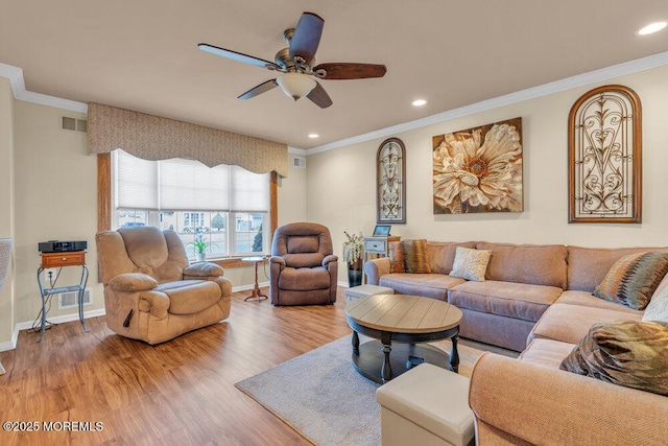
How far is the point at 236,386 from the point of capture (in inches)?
87.4

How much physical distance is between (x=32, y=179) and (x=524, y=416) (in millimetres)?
4769

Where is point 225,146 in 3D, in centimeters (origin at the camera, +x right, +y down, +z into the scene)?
(-170, -120, 492)

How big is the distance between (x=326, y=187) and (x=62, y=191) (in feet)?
12.4

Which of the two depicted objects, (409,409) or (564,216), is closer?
(409,409)

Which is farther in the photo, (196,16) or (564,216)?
(564,216)

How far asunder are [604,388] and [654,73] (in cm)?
333

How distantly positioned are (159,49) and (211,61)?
40cm

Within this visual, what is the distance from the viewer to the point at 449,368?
7.61 ft

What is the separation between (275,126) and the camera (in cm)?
470

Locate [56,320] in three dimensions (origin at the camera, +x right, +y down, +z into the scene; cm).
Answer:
(-320, 112, 361)

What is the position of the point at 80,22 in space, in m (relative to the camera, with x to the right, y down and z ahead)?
(-1.80, -1.42, 2.22)

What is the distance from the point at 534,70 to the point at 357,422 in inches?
133

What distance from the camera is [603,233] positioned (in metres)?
3.06

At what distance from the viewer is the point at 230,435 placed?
1730mm

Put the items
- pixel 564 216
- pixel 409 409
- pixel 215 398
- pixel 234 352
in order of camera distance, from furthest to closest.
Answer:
pixel 564 216, pixel 234 352, pixel 215 398, pixel 409 409

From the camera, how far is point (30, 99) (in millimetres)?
3436

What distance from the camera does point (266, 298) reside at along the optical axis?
4.70 m

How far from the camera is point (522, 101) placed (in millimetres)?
3559

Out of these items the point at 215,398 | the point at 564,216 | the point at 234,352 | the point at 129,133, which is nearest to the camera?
the point at 215,398

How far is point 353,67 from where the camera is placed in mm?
2391

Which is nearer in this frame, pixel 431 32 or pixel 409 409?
pixel 409 409

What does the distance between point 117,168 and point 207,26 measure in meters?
2.69
